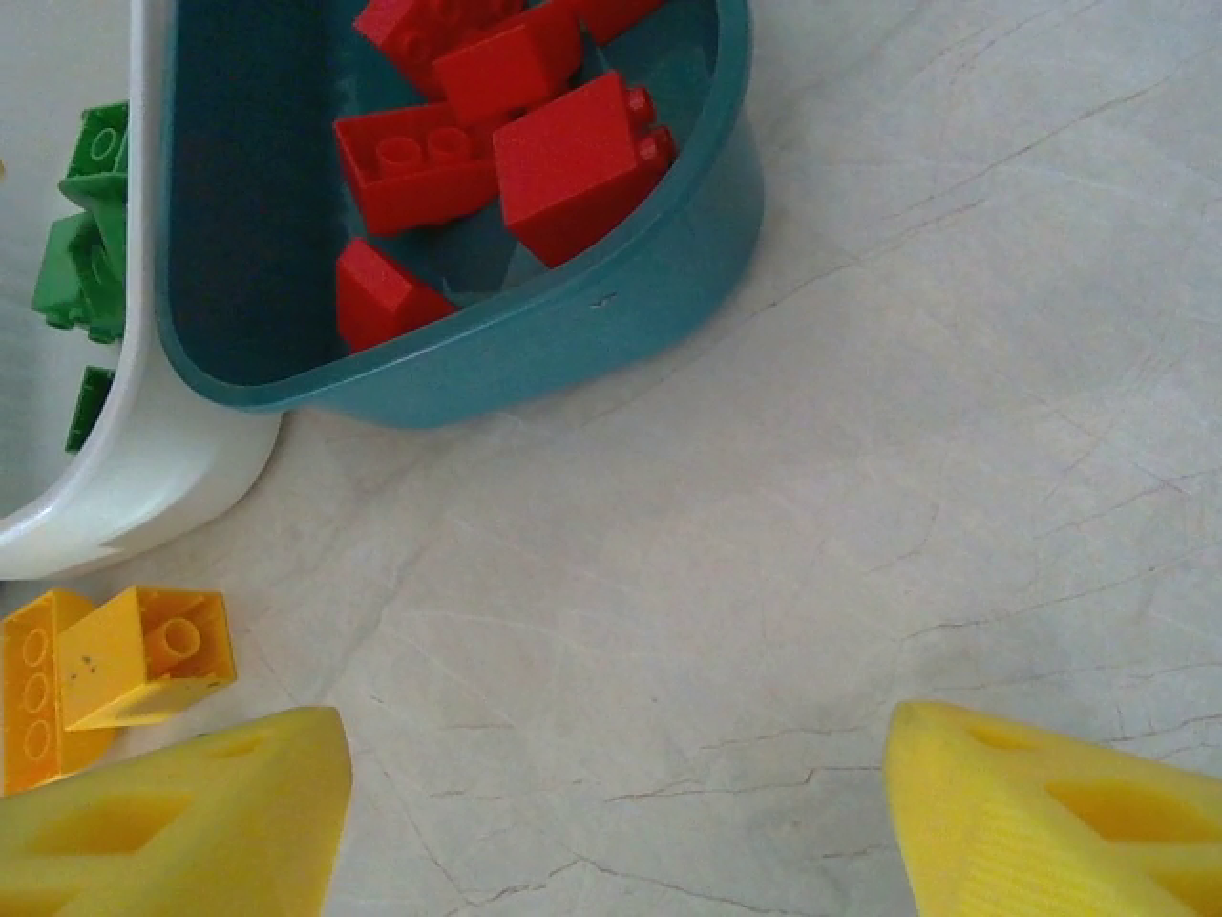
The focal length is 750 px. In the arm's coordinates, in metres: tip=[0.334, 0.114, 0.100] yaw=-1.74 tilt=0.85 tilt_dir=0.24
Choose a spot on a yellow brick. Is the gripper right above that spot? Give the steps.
Yellow brick: pixel (149, 654)
Going straight down, the gripper lands at: (776, 719)
Offset right in the picture ≈ -0.183 m
Offset up in the picture ≈ 0.018 m
Picture right, in the arm's axes = (cos(yaw), sin(yaw)) = (cos(-1.74), sin(-1.74)) = (-0.168, -0.986)
Picture up, in the arm's axes = (-sin(yaw), cos(yaw)) = (0.986, -0.168)
Move = offset right × picture right + offset up × picture up = -0.183 × (-0.168, -0.986) + 0.018 × (0.986, -0.168) = (0.048, 0.177) m
Target = tip + move = (0.334, 0.114) + (0.048, 0.177) = (0.382, 0.291) m
Distance to move = √(0.048² + 0.177²) = 0.183 m
Lined up (within 0.02 m)? 0.183 ≥ 0.02, so no
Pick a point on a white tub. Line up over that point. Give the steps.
White tub: pixel (167, 459)
Going straight down, the gripper lands at: (776, 719)
Offset right in the picture ≈ -0.163 m
Offset up in the picture ≈ 0.073 m
Picture right, in the arm's axes = (cos(yaw), sin(yaw)) = (cos(-1.74), sin(-1.74)) = (-0.168, -0.986)
Picture up, in the arm's axes = (-sin(yaw), cos(yaw)) = (0.986, -0.168)
Move = offset right × picture right + offset up × picture up = -0.163 × (-0.168, -0.986) + 0.073 × (0.986, -0.168) = (0.099, 0.148) m
Target = tip + move = (0.334, 0.114) + (0.099, 0.148) = (0.433, 0.262) m
Distance to move = √(0.099² + 0.148²) = 0.178 m
Already lined up (within 0.02 m)? 0.178 ≥ 0.02, so no
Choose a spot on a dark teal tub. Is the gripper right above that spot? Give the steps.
Dark teal tub: pixel (260, 214)
Going straight down, the gripper lands at: (776, 719)
Offset right in the picture ≈ -0.139 m
Offset up in the picture ≈ 0.150 m
Picture right, in the arm's axes = (cos(yaw), sin(yaw)) = (cos(-1.74), sin(-1.74)) = (-0.168, -0.986)
Picture up, in the arm's axes = (-sin(yaw), cos(yaw)) = (0.986, -0.168)
Move = offset right × picture right + offset up × picture up = -0.139 × (-0.168, -0.986) + 0.150 × (0.986, -0.168) = (0.171, 0.112) m
Target = tip + move = (0.334, 0.114) + (0.171, 0.112) = (0.505, 0.226) m
Distance to move = √(0.171² + 0.112²) = 0.204 m
Lined up (within 0.02 m)? 0.204 ≥ 0.02, so no
